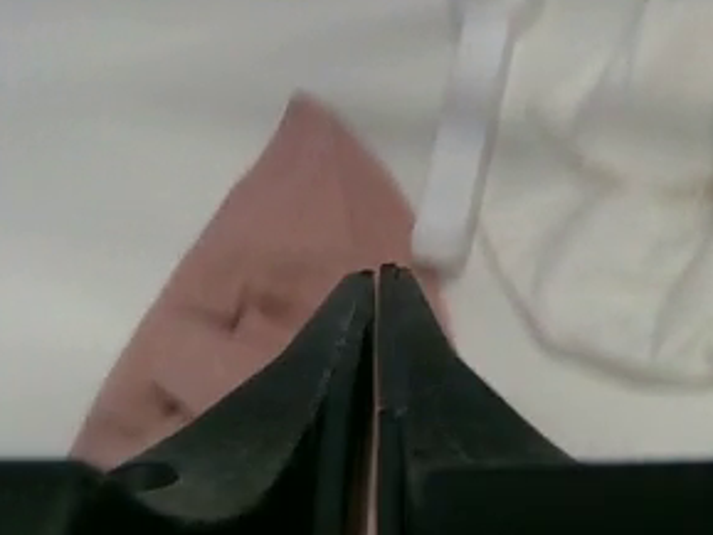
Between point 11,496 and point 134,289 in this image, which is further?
point 134,289

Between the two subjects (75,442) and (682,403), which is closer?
(682,403)

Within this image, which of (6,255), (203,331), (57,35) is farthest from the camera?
(57,35)

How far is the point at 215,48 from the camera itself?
2.234 feet

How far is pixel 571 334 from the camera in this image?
495 millimetres

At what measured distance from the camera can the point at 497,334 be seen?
0.527 meters

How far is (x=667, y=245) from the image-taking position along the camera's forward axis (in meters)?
0.495

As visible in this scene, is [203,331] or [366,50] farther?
[366,50]

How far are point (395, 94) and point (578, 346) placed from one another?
0.683 ft

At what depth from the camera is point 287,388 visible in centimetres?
10.0

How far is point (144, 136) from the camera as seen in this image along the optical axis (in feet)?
2.207

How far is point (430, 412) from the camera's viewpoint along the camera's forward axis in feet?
0.303

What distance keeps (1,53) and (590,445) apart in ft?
1.781

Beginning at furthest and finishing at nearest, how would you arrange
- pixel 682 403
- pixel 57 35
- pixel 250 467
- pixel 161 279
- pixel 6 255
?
pixel 57 35, pixel 6 255, pixel 161 279, pixel 682 403, pixel 250 467

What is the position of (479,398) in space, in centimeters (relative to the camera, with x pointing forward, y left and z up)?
(9.6, -1.2, -1.3)

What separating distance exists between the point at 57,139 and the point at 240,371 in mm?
265

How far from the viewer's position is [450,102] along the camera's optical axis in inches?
22.27

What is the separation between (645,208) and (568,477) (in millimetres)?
494

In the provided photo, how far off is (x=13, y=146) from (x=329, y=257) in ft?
0.964

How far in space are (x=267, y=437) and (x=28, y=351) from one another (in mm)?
588

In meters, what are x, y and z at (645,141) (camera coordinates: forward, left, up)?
(0.504, -0.153, 0.066)

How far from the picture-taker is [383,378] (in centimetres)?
10.2

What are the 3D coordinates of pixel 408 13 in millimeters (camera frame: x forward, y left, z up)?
(630, -34, 167)
